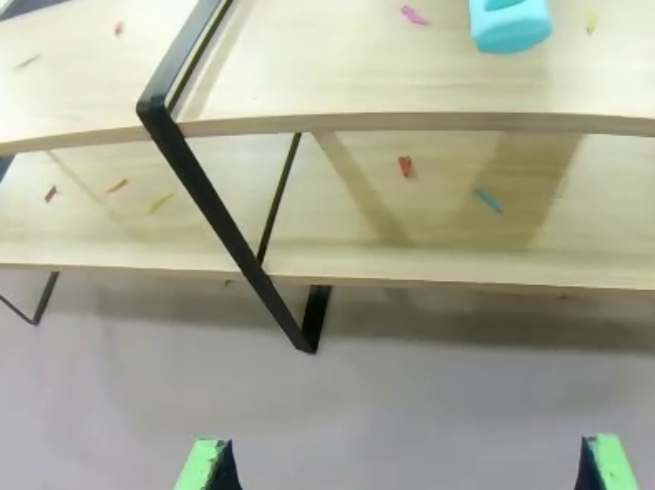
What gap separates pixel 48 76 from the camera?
0.459 metres

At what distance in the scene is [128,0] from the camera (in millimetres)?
496

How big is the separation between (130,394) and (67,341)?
14.0cm

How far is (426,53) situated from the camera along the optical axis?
348 millimetres

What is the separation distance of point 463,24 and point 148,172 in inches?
15.46

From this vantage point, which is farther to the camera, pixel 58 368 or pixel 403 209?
pixel 58 368

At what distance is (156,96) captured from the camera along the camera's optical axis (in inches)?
14.27

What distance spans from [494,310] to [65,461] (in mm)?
527

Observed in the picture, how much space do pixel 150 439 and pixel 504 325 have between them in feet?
1.334

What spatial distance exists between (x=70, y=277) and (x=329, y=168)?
0.450m

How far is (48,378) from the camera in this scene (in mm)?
713

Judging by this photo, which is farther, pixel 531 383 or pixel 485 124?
pixel 531 383

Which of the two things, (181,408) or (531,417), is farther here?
(181,408)

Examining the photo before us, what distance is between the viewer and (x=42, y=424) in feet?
2.226

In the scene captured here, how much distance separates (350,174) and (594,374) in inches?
12.11

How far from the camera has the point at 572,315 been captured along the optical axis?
58.2cm

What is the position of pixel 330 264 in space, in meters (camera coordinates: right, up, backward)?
(0.003, -0.016, -0.500)

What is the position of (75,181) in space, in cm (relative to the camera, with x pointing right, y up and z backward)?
(-29.3, 7.7, -65.7)

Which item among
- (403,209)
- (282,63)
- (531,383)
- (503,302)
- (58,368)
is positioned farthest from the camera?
(58,368)

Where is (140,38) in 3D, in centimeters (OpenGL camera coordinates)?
(-15.1, 16.5, -44.7)

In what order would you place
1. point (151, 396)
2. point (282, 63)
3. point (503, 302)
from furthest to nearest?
point (151, 396) > point (503, 302) > point (282, 63)

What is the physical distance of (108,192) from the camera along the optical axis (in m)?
0.628

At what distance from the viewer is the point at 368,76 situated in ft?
1.137
